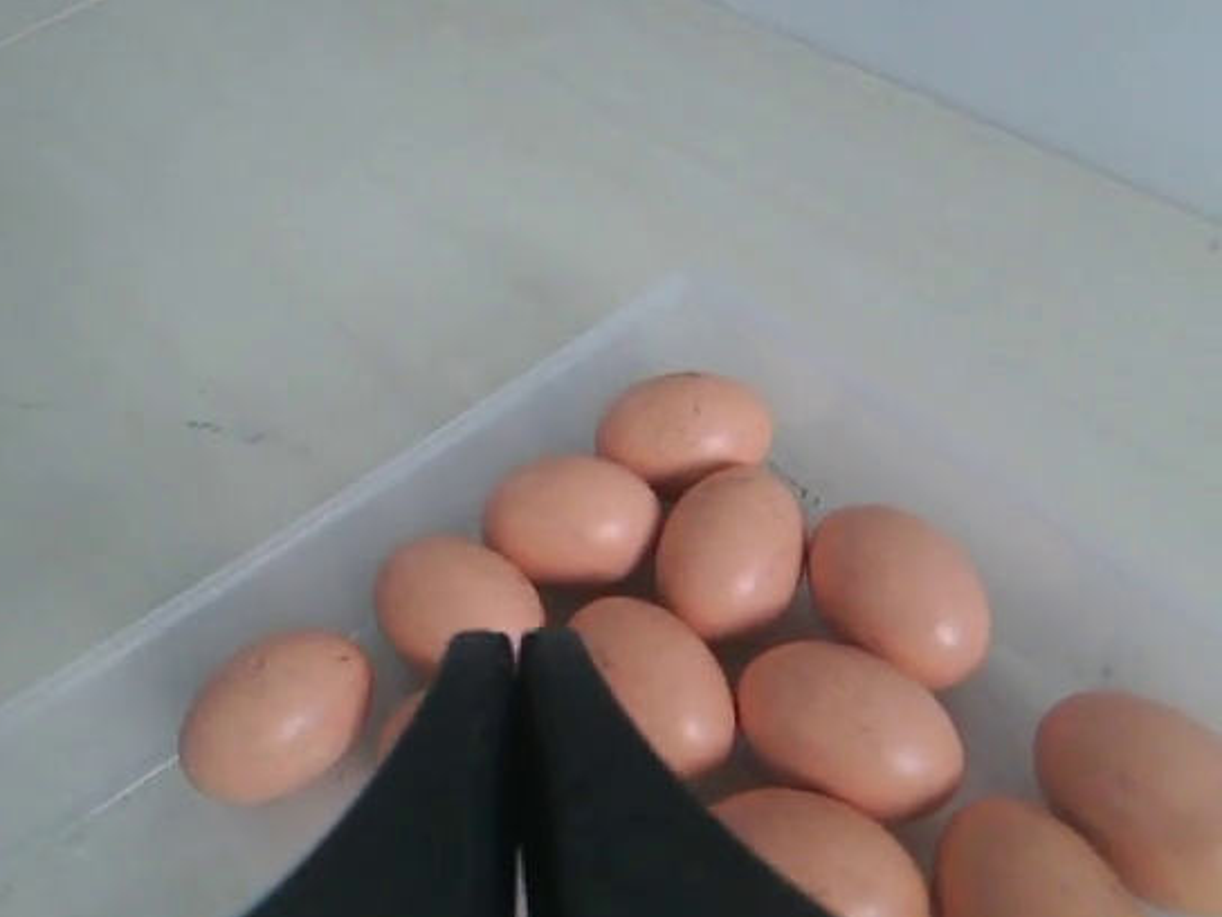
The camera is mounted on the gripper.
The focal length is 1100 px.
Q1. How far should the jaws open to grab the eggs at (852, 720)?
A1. 3.8 centimetres

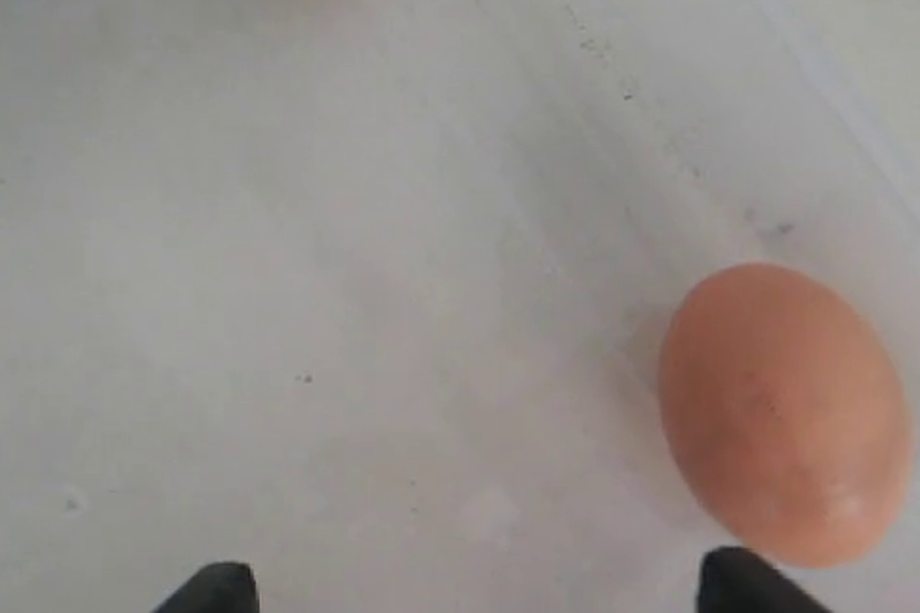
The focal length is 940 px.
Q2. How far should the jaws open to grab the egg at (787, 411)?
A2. 4.6 centimetres

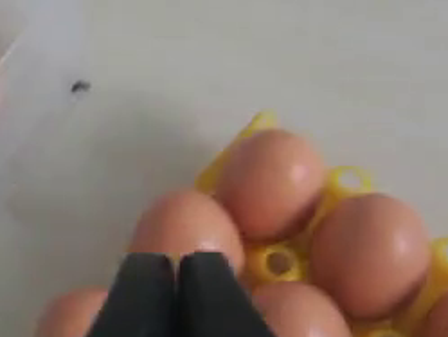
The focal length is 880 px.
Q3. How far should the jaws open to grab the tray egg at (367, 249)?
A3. 4.3 centimetres

